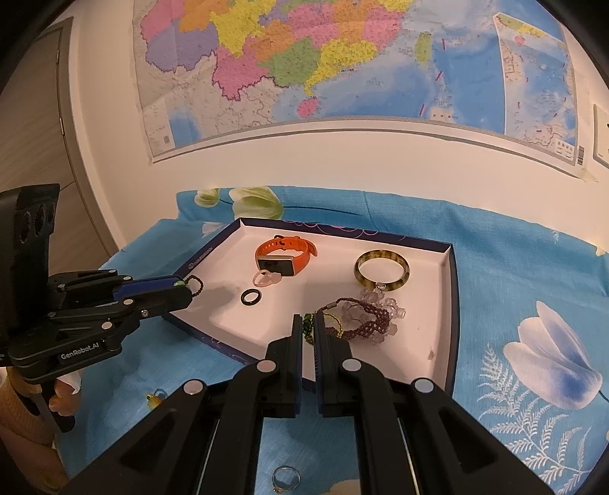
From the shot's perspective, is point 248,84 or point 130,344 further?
point 248,84

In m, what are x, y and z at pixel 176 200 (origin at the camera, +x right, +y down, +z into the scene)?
(-0.362, -0.175, 0.563)

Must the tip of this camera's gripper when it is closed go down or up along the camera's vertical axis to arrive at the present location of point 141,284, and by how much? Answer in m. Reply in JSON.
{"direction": "up", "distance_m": 0.021}

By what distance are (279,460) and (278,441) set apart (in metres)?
0.015

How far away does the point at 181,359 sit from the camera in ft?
0.626

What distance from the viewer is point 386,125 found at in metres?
0.255

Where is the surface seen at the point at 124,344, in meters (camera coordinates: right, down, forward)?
(-0.219, 0.097, 0.206)

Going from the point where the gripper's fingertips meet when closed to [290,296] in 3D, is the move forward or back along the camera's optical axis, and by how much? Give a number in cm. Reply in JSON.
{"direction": "forward", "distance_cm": 11.1}

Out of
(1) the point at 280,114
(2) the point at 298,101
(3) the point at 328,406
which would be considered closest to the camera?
(3) the point at 328,406

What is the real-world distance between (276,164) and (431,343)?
0.343m

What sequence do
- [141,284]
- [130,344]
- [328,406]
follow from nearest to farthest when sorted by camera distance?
[328,406], [141,284], [130,344]

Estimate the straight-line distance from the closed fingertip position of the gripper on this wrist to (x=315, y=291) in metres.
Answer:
0.112

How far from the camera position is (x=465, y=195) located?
25.6cm

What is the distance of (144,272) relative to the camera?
314 mm

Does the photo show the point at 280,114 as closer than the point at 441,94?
No

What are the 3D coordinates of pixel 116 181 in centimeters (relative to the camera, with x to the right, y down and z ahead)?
(-81.1, -35.0, 71.0)

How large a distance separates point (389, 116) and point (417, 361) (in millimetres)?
283

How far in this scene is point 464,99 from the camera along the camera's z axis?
7.18 inches

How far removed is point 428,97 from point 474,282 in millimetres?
229

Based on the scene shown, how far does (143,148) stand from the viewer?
19.75 inches

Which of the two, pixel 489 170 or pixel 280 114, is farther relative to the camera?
pixel 280 114

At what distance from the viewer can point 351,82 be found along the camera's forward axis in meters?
0.235

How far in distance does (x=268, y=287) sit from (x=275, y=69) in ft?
1.034

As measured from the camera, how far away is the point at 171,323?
0.752 ft

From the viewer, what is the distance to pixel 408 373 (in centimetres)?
15.5

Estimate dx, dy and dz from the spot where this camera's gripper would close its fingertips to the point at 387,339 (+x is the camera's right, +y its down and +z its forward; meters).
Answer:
(0.068, 0.028, 0.054)
